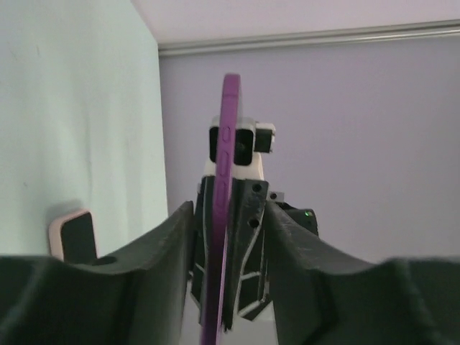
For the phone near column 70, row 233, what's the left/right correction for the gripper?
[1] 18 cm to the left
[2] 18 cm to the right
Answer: 1
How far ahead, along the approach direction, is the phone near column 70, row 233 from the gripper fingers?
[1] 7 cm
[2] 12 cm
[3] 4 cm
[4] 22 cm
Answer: 1
